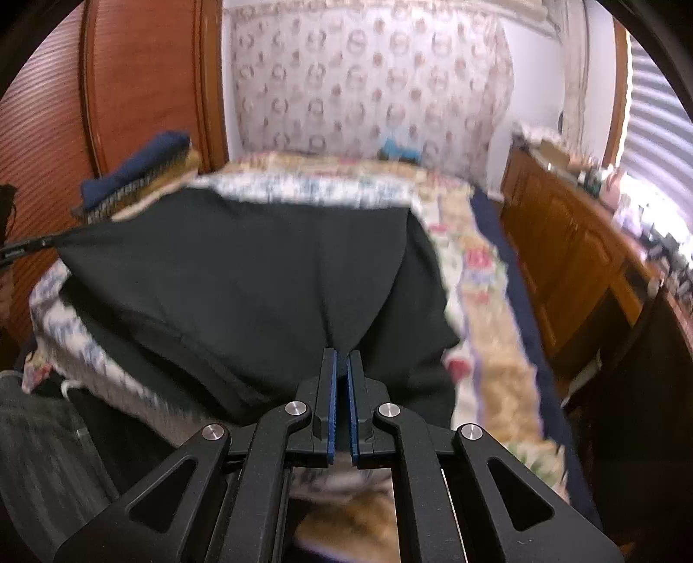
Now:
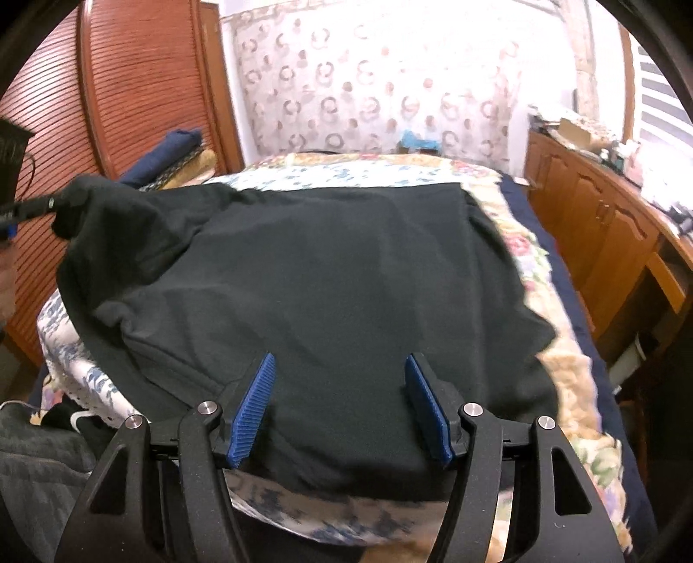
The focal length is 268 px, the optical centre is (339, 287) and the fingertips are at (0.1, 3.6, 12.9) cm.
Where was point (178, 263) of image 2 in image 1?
[161, 250]
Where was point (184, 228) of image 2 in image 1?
[169, 230]
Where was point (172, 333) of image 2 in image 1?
[154, 304]
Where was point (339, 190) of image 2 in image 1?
[303, 206]
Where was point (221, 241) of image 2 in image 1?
[200, 236]
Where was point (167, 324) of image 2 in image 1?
[151, 297]
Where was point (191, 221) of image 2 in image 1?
[173, 222]
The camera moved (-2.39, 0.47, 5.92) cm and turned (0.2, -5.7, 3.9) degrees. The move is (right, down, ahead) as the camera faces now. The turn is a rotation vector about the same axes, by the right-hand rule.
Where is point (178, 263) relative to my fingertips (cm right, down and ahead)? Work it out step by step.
In image 1: (161, 250)
Lens distortion: too large to triangulate
Depth ≈ 24.5 cm
Right of the camera ≈ -16.9 cm
Down from the camera ≈ -2.5 cm
From the fingertips = (right, down, depth) - fingertips = (-16.9, -2.5, 24.5) - (0.1, 3.6, 12.9) = (-17.0, -6.1, 11.6) cm
Between the fingers? no
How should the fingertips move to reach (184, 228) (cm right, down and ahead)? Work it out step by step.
In image 1: (169, 230)
Lens distortion: too large to triangulate
Depth ≈ 26.6 cm
Right of the camera ≈ -17.8 cm
Down from the camera ≈ -6.8 cm
From the fingertips = (right, down, depth) - fingertips = (-17.8, -6.8, 26.6) - (0.1, 3.6, 12.9) = (-17.9, -10.4, 13.7) cm
Between the fingers? no
